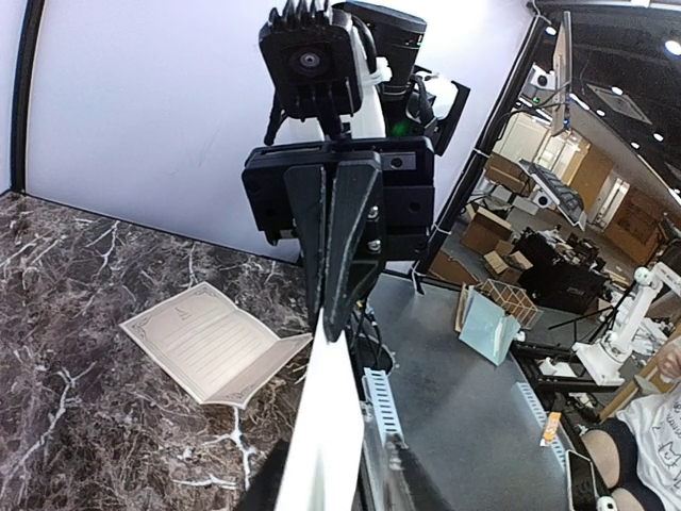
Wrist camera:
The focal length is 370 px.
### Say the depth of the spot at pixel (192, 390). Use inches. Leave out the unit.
16.8

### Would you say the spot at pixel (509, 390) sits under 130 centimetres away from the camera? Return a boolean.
true

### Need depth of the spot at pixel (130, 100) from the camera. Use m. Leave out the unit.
0.612

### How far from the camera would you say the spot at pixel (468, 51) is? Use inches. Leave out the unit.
24.8

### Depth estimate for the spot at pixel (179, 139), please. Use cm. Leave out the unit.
67.0

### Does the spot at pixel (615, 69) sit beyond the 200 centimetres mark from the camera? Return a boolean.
true

